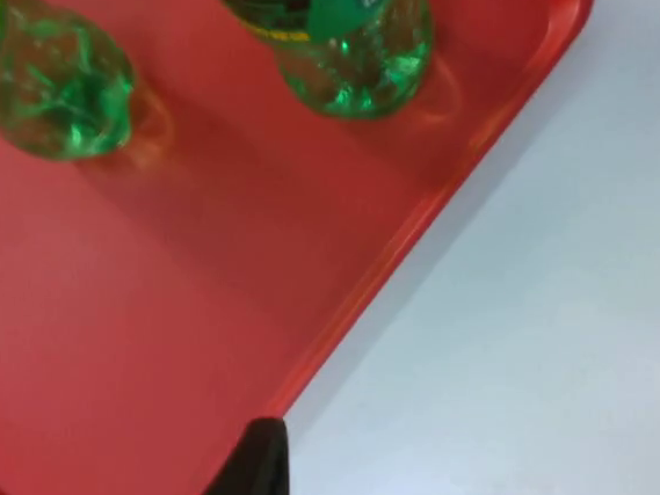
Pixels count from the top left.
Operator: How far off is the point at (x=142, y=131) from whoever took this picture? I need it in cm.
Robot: Its depth is about 32.6 cm.
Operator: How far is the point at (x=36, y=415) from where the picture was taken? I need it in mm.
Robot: Maybe 326 mm.
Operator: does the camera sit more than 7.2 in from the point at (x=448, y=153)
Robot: yep
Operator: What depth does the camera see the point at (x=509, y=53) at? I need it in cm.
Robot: Its depth is about 29.2 cm.
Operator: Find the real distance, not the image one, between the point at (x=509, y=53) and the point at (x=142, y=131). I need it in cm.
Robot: 16.4 cm or so.
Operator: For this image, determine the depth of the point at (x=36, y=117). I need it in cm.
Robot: 27.0 cm.
